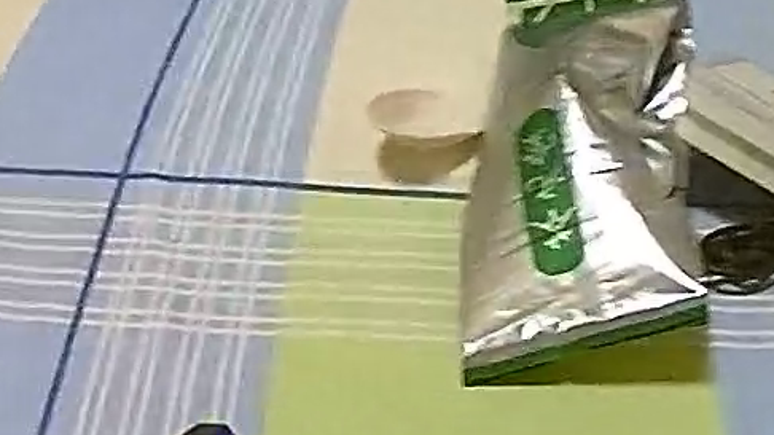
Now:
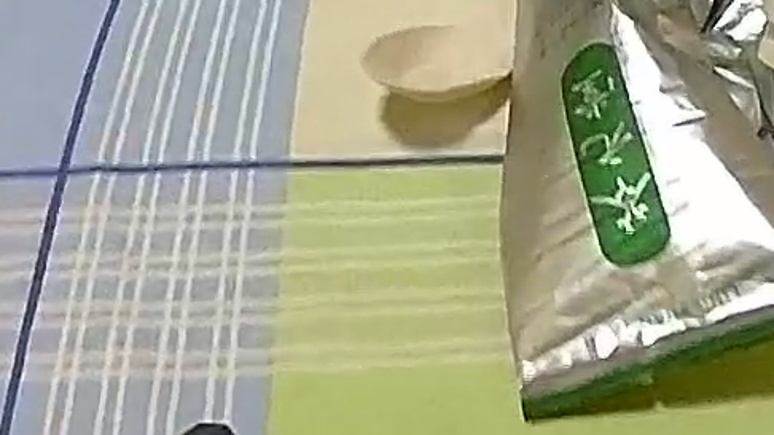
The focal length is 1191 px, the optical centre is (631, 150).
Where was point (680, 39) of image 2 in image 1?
[616, 114]
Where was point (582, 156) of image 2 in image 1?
[525, 192]
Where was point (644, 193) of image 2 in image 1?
[568, 222]
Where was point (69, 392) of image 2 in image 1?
[116, 339]
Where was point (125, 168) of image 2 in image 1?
[172, 177]
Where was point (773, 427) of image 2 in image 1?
[654, 407]
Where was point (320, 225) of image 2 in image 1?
[323, 233]
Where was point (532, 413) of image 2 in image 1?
[468, 379]
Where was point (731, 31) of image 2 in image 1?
[659, 111]
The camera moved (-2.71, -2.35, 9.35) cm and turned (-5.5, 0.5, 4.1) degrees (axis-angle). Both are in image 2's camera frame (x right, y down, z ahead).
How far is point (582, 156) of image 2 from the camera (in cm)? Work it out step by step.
In image 1: (525, 192)
Lens distortion: small
With the camera's turn undone = (525, 192) rotated by (5.5, -0.5, -4.1) degrees = (514, 86)
Shift in y = 86 - 156 = -70 px
Pixels from centre = 86 - 150 = -64 px
Depth = (focal length * move down - pixels from centre * move ahead) / shift = (1191 * (-2.35) - (-64) * 9.35) / (-70) = (-2798.85 - (-598.4)) / (-70) = -2200.45 / (-70) = 31.4 cm
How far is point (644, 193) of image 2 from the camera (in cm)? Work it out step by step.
In image 1: (568, 222)
Lens distortion: small
With the camera's turn undone = (568, 222) rotated by (5.5, -0.5, -4.1) degrees = (559, 112)
Shift in x = 559 - 644 = -85 px
Pixels from centre = 559 - 631 = -72 px
Depth = (focal length * move right - pixels from centre * move ahead) / shift = (1191 * (-2.71) - (-72) * 9.35) / (-85) = (-3227.61 - (-673.2)) / (-85) = -2554.41 / (-85) = 30.1 cm
